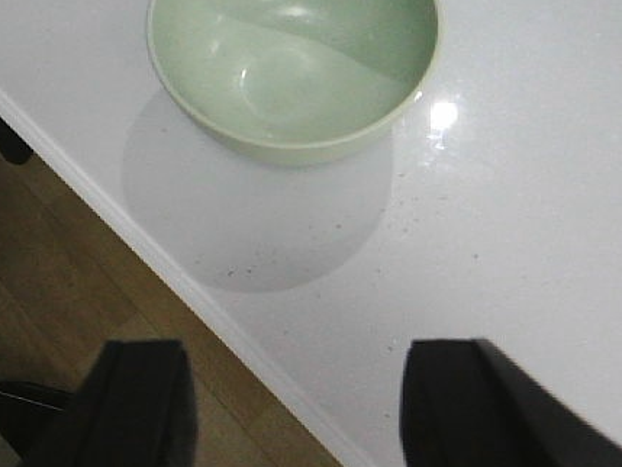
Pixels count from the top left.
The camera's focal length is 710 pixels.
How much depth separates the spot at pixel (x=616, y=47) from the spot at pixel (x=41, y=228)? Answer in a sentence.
How much farther the spot at pixel (x=41, y=228) is than the spot at pixel (x=616, y=47) from the camera: 76.0 cm.
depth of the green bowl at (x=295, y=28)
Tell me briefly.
The green bowl at (x=295, y=28) sits 37.0 cm from the camera.
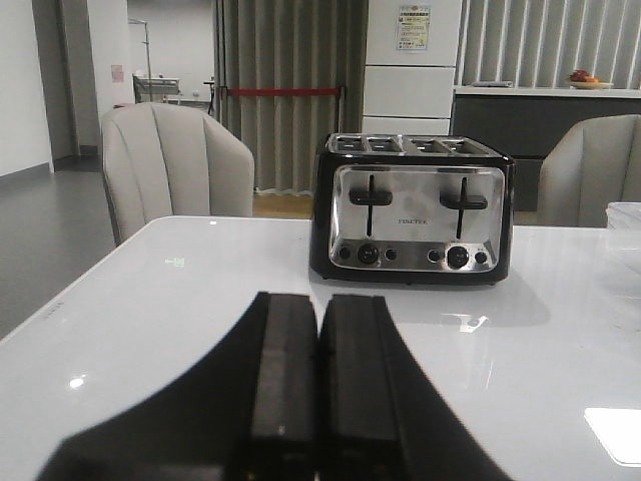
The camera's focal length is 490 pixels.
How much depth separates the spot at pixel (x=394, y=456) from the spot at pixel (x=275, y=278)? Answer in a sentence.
How much farther the spot at pixel (x=275, y=278) is than the spot at pixel (x=394, y=456) from the camera: 60.7 cm.
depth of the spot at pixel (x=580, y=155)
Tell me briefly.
The spot at pixel (x=580, y=155) sits 166.0 cm from the camera.
